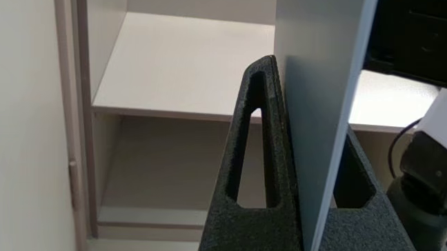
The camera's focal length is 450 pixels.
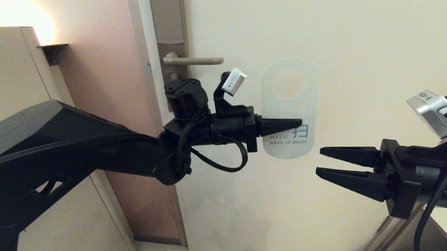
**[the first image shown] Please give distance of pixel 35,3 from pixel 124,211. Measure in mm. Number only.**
598

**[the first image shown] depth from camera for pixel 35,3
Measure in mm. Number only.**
580

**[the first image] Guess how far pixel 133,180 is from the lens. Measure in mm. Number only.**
1136

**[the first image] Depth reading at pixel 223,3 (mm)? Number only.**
1205

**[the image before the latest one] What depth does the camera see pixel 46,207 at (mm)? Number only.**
716

